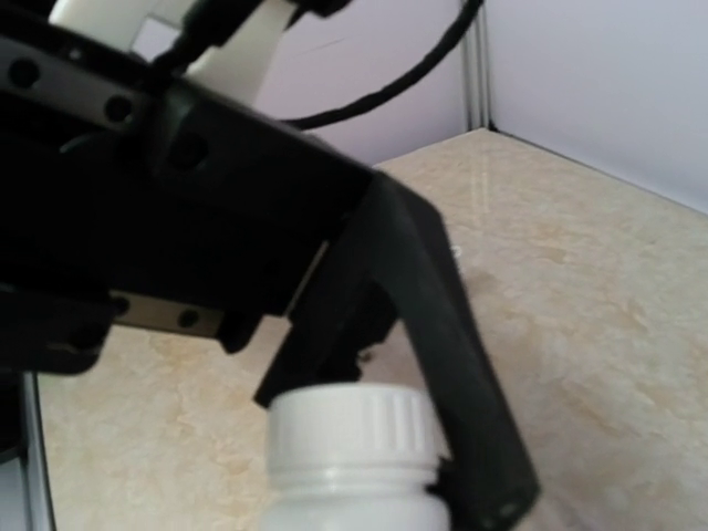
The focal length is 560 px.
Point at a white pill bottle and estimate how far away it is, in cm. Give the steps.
Pixel: (352, 456)
Edge pixels: (268, 457), (437, 457)
Span in pixels = 437 - 268 = 169 px
True span ~ 2.7 cm
Distance = focal length * true span / span in pixels = 560 * 2.7 / 169 = 8.9 cm
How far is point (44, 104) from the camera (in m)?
0.097
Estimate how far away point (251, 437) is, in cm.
41.6
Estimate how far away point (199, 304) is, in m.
0.136
